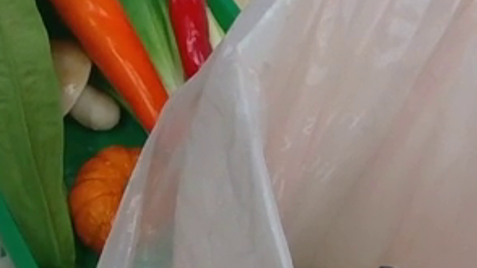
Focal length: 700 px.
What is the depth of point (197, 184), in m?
0.257
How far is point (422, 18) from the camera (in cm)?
30.8
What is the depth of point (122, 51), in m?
0.471
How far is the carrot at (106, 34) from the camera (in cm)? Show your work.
Physical size ~ 3.6 cm
Edges: (83, 48), (129, 21)
Apparent size = sqrt((129 - 83)**2 + (48 - 21)**2) = 53 px
Depth = focal length * physical size / apparent size = 700 * 3.6 / 53 = 47.5 cm
